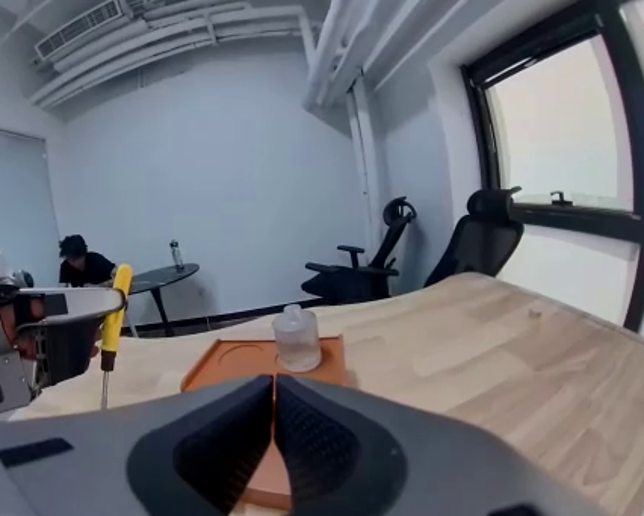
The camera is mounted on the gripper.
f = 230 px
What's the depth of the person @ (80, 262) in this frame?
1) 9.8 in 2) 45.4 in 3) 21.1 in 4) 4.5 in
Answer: 2)
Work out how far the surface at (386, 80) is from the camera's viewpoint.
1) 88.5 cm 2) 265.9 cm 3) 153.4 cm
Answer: 3)
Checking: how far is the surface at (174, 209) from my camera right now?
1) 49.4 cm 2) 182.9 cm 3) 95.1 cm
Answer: 2)
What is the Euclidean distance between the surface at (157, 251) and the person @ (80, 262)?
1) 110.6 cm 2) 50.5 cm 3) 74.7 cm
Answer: 3)
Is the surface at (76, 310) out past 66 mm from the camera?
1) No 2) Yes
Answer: 2)
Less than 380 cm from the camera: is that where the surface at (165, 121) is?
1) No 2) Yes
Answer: 2)
